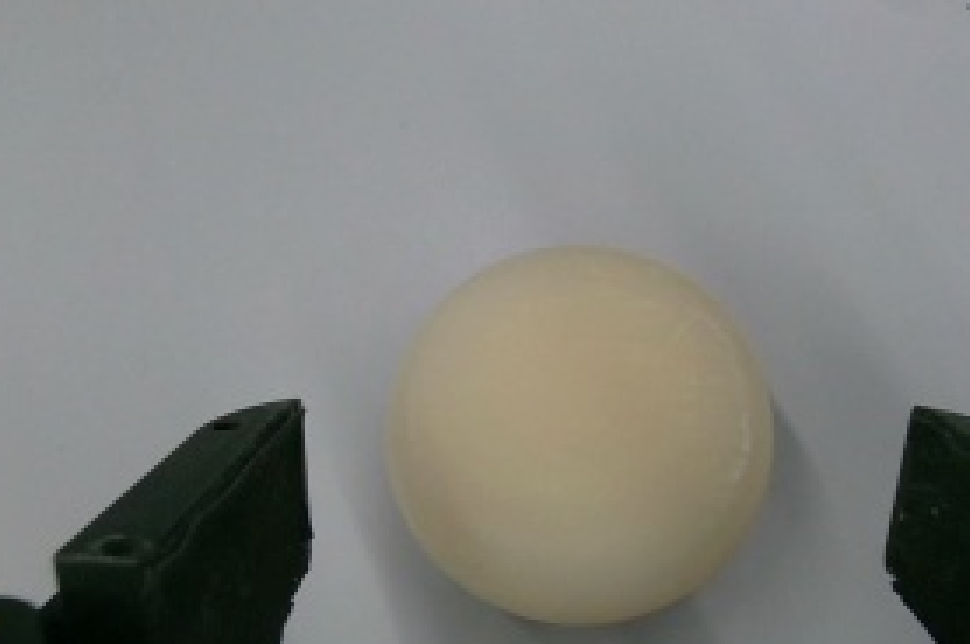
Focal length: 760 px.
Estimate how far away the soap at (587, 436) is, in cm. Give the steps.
Physical size ≈ 6.5 cm
Edges: (390, 412), (772, 460)
Size in pixels = √((772 - 390)² + (460 - 412)²) = 385 px
Distance = focal length × physical size / size in pixels = 760 × 6.5 / 385 = 12.8 cm
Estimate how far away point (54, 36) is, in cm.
19.8
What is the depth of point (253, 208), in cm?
17.9
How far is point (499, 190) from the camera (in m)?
0.176
